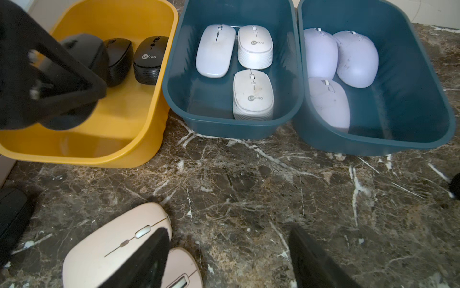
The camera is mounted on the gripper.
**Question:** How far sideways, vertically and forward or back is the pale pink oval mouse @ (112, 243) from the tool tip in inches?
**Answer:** 4.7 inches to the left, 2.7 inches down, 1.6 inches forward

